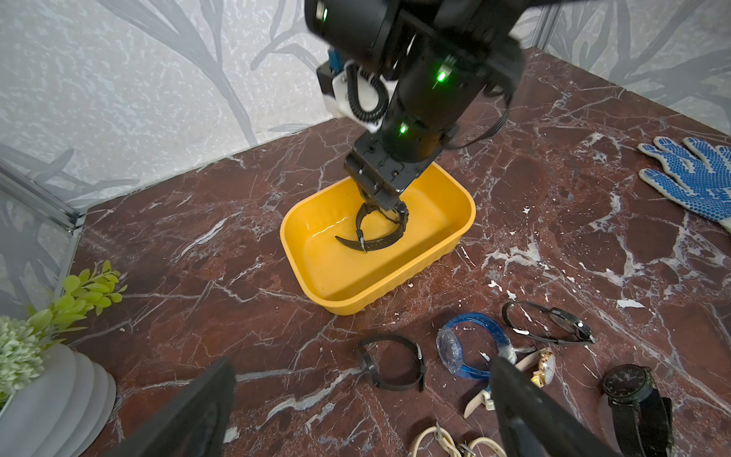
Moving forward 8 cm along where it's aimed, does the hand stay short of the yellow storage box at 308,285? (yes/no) Yes.
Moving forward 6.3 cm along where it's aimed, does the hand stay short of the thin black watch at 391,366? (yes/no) Yes.
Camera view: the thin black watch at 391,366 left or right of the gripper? Right.
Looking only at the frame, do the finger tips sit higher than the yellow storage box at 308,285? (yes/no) No.
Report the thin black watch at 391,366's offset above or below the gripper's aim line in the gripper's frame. 18.0 cm down.
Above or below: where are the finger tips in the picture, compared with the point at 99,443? Above.
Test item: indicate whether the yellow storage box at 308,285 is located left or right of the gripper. Left.
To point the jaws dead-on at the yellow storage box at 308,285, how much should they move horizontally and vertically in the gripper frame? 6.6 cm to the left and 10.6 cm down.
